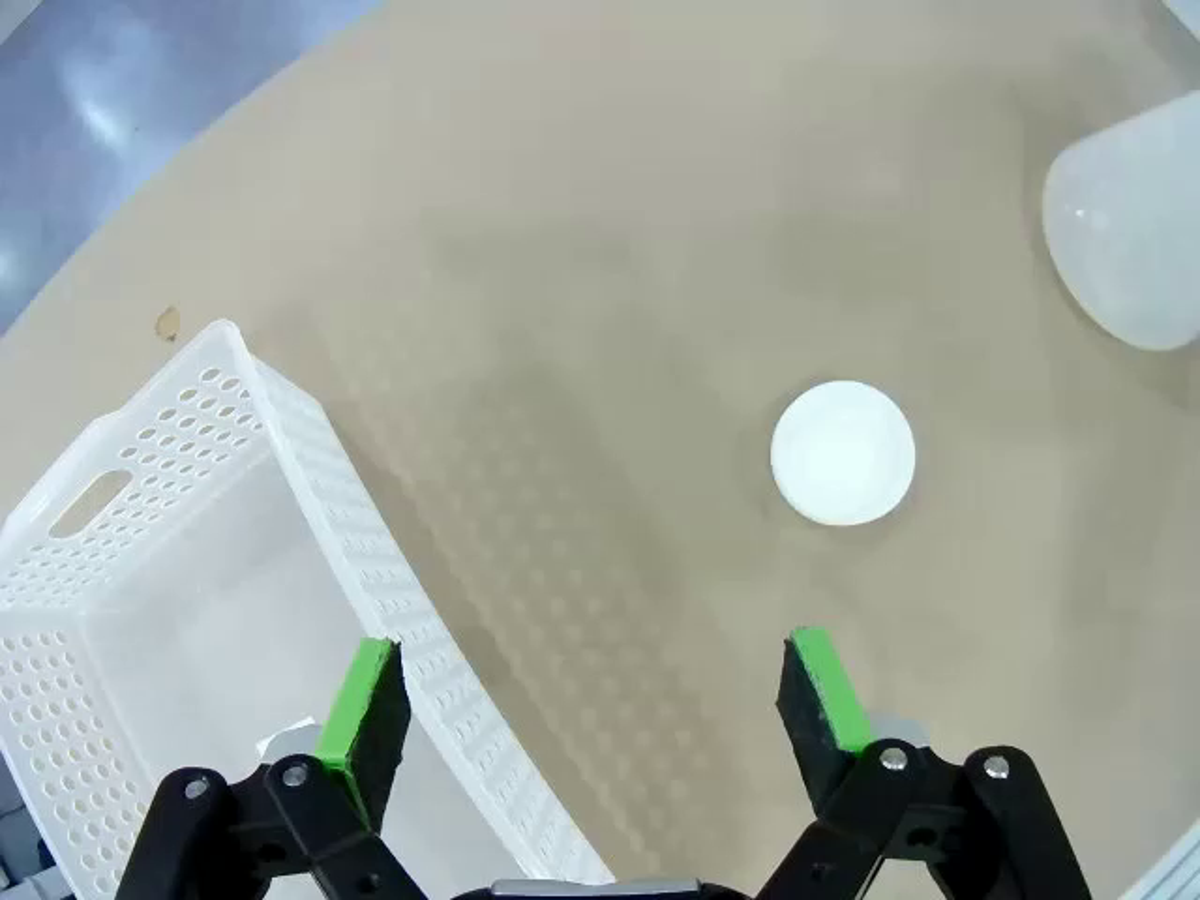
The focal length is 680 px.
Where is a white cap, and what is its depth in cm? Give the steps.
Location: (844, 450)
Edges: (842, 381), (842, 524)
Size in the image = 524 - 381 = 143 px
Actual size ≈ 5.4 cm
Depth = focal length × actual size / size in the image = 680 × 5.4 / 143 = 25.7 cm
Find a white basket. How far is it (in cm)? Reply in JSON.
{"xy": [177, 629], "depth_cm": 26.8}
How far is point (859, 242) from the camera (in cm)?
25.7
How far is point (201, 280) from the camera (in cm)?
28.8
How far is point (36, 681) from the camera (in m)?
0.228
